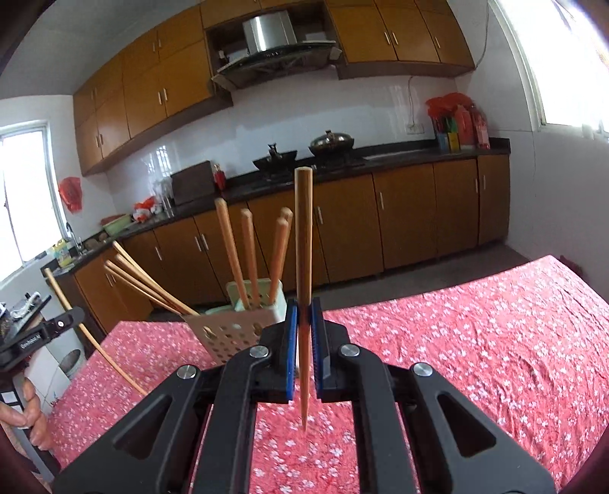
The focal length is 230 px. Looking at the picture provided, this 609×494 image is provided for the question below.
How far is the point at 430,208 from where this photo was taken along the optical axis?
1.340 metres

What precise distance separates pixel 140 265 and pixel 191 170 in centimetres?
89.7

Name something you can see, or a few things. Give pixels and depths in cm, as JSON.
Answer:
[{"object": "red floral tablecloth", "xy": [457, 342], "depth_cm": 28.1}]

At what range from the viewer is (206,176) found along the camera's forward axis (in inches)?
70.20

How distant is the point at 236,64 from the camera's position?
1118 mm

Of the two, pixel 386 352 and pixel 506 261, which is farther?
pixel 506 261

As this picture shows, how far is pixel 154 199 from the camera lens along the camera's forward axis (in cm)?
185.9

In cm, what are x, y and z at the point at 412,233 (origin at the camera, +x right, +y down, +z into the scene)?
(70.4, -8.9, 141.5)

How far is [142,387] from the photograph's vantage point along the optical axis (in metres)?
0.303

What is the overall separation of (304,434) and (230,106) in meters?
2.059

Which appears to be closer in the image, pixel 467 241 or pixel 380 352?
pixel 380 352

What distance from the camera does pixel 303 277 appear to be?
10.6 cm

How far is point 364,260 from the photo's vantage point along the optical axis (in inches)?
59.16

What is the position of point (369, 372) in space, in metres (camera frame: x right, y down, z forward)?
(0.019, 0.037, 0.061)

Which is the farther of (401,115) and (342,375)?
(401,115)

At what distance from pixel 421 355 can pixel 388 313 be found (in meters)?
0.113

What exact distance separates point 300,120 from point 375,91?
68.0cm

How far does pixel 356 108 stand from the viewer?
1611 millimetres
